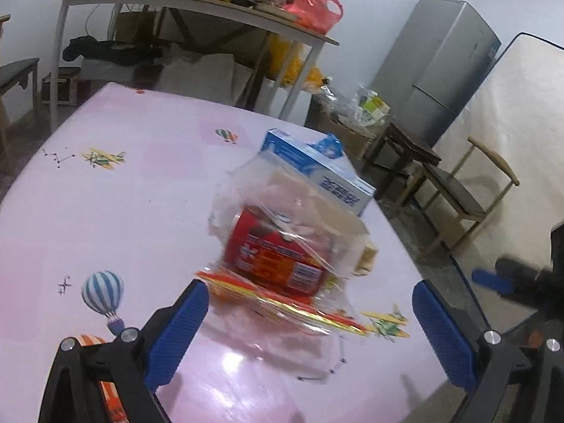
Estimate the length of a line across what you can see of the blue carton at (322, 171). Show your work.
True size ≈ 20.2 cm
Edge pixels: (266, 133), (367, 202)
Size in the image = √((367 - 266)² + (202 - 133)²) = 122 px
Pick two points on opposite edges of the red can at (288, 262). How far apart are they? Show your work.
True size ≈ 8.7 cm
Edge pixels: (231, 231), (322, 281)
Size in the image = √((322 - 231)² + (281 - 231)²) = 104 px
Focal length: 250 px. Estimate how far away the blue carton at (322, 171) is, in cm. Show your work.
Depth = focal length · true size / size in the image = 250 · 20.2 / 122 = 41.4 cm
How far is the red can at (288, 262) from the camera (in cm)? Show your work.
Depth = focal length · true size / size in the image = 250 · 8.7 / 104 = 20.9 cm
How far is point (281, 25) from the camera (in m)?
0.69
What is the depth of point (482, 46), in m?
1.33
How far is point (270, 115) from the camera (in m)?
1.63
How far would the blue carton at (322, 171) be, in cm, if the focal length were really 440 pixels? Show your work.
Depth = focal length · true size / size in the image = 440 · 20.2 / 122 = 72.9 cm
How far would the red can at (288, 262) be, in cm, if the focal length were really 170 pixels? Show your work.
Depth = focal length · true size / size in the image = 170 · 8.7 / 104 = 14.2 cm
